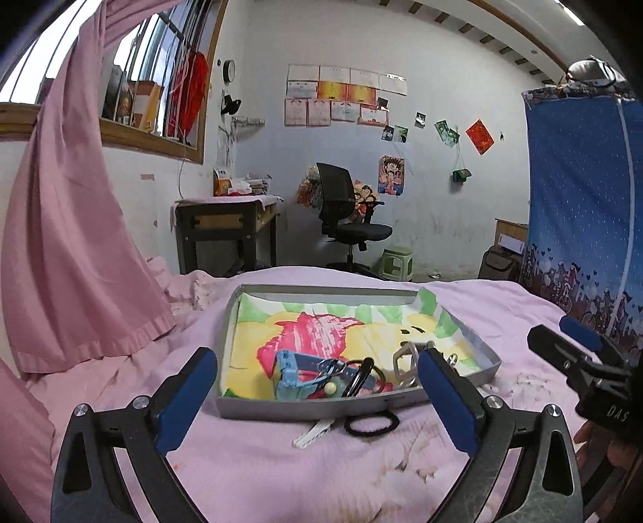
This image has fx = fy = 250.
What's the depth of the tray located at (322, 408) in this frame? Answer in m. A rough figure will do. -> 0.20 m.
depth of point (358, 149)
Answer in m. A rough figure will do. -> 1.98 m.
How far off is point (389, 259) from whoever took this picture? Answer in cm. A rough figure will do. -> 213 cm.
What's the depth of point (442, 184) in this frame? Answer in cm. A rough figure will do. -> 212 cm.
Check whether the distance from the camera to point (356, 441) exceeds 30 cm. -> No.
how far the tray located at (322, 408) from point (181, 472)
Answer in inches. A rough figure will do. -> 5 in.
